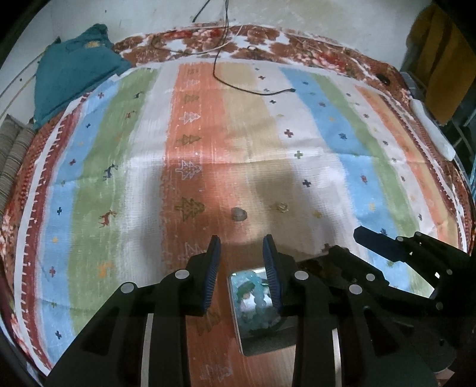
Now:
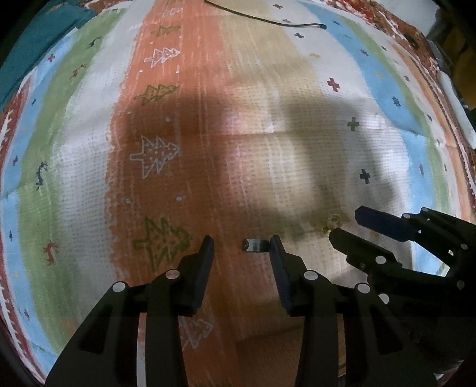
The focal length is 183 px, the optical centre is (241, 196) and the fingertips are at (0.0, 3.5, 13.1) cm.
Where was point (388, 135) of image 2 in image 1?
[326, 158]
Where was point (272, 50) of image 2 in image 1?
[253, 115]
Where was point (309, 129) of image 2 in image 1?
[269, 160]
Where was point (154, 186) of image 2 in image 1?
[188, 184]
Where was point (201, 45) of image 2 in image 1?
[212, 112]
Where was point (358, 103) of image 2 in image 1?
[305, 142]
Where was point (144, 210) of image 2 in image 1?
[181, 194]
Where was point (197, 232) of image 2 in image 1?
[208, 205]
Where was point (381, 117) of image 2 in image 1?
[321, 148]
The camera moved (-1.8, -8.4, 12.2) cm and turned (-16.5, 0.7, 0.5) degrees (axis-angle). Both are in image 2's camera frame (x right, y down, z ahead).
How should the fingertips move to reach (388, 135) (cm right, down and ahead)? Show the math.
Match in image 1: (326, 158)
Lens distortion: too large to triangulate
Depth ≈ 15.7 cm
Right of the camera ≈ 17.7 cm
Down from the camera ≈ -7.2 cm
From the fingertips = (right, down, depth) − fingertips = (17.7, -7.2, 15.7) − (0.0, 3.5, 13.1) = (17.7, -10.7, 2.6) cm
If I closed now, would that point be between the fingertips? no
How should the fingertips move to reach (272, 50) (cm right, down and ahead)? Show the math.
Match in image 1: (253, 115)
Lens distortion: too large to triangulate
Depth ≈ 16.3 cm
Right of the camera ≈ 3.7 cm
Down from the camera ≈ -17.2 cm
From the fingertips = (right, down, depth) − fingertips = (3.7, -17.2, 16.3) − (0.0, 3.5, 13.1) = (3.7, -20.7, 3.2) cm
If I closed now, would that point be between the fingertips? no
